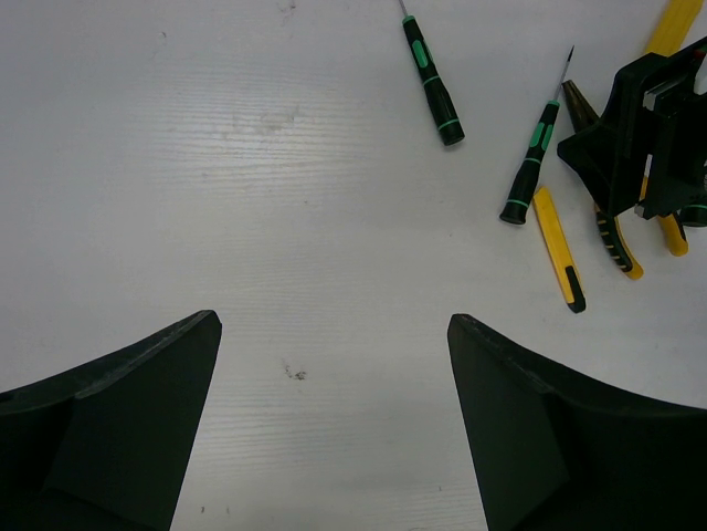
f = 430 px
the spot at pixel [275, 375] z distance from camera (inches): 13
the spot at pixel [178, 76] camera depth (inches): 12
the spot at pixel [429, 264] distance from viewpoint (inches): 13
